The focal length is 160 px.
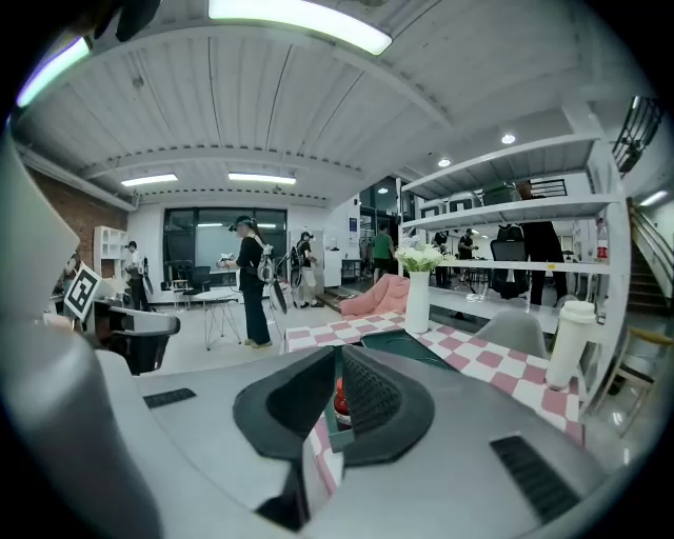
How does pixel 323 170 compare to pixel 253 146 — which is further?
pixel 323 170

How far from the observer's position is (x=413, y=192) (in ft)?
5.596

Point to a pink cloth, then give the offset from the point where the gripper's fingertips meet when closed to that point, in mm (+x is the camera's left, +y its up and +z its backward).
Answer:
(384, 296), offset (-536, -264, -1648)

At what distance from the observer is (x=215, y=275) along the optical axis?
3.792 metres

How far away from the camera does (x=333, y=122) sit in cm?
170.2

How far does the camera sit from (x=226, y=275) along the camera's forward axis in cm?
394.1

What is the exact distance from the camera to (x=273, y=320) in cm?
270.0

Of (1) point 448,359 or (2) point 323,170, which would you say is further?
(2) point 323,170

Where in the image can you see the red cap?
(340, 399)

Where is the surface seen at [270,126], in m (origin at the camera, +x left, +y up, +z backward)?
(0.942, 1.956, -1.659)

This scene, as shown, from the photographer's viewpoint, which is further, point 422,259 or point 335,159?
point 335,159

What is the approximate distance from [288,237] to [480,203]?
429.2 centimetres

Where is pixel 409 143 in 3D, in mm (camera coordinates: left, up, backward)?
(-1114, 1971, -2005)

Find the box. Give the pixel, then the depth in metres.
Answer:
(394, 343), 0.368 metres

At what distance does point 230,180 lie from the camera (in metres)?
2.987

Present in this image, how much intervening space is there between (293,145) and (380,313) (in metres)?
2.773

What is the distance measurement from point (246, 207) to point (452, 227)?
4.839 metres

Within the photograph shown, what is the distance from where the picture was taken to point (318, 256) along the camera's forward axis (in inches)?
167.14

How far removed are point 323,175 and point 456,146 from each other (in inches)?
194.57

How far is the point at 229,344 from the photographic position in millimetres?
1744
